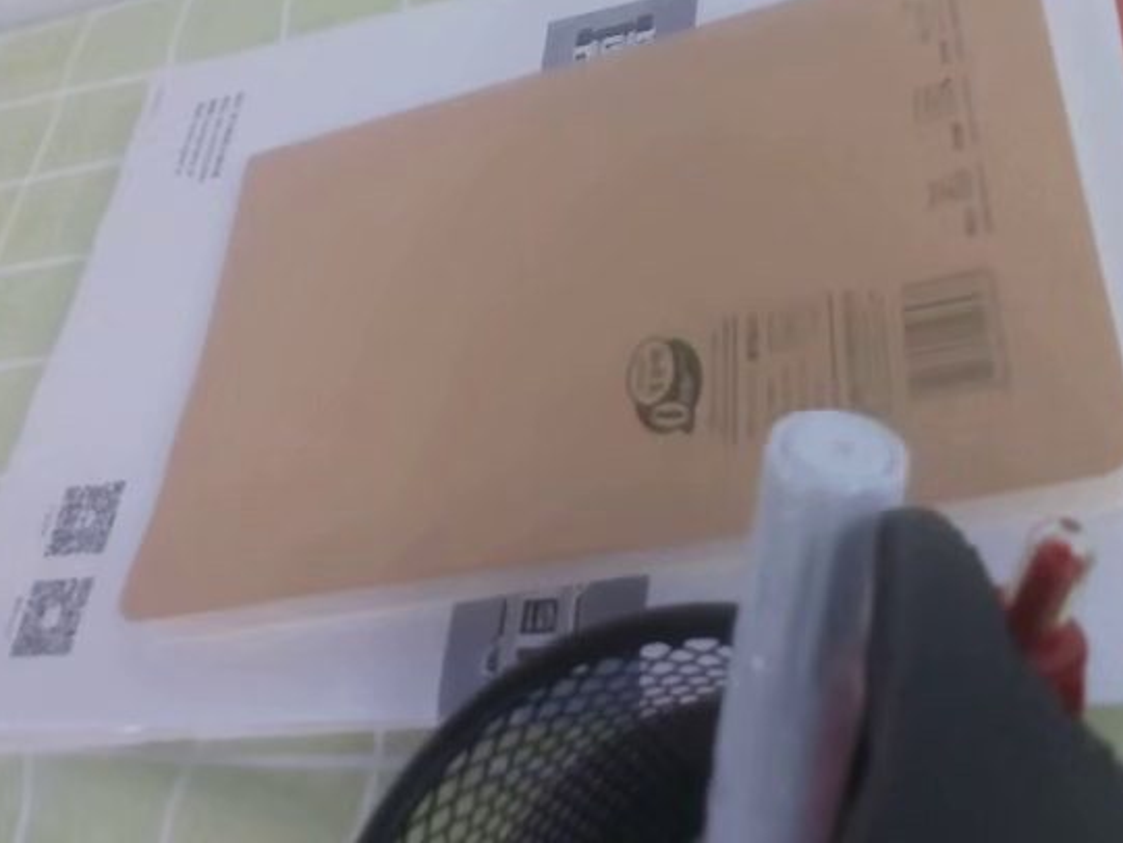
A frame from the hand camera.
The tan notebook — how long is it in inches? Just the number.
8

